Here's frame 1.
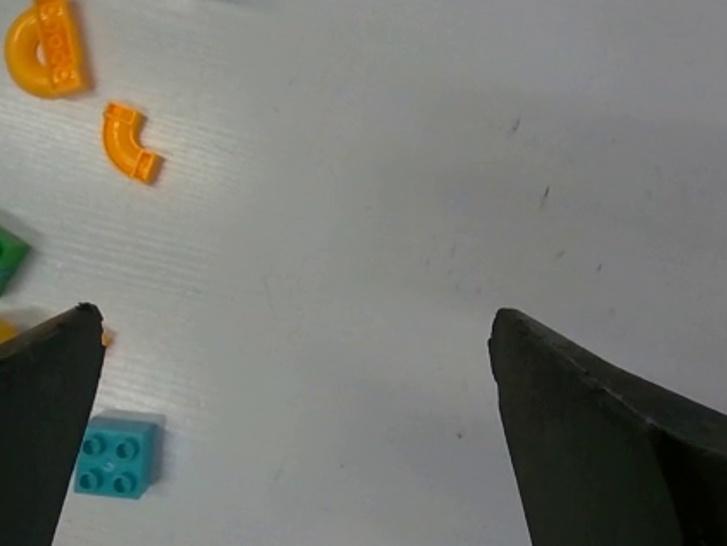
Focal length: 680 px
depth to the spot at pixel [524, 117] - 33.1 cm
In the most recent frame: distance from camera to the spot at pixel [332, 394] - 33.3 cm
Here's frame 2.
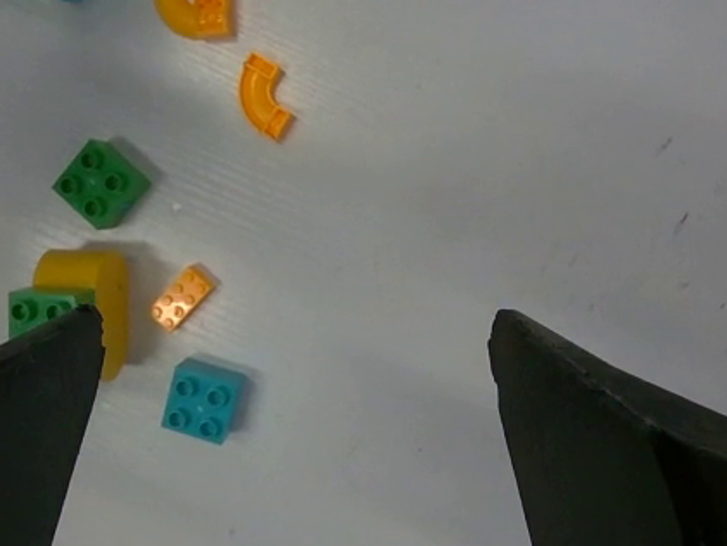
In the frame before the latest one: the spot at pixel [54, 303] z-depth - 32.7 cm
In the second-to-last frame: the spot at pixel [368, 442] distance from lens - 33.4 cm
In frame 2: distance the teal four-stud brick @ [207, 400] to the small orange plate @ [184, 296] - 5.2 cm
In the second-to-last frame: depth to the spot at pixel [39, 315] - 32.7 cm
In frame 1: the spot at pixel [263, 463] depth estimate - 33.3 cm
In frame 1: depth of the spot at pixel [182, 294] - 32.9 cm
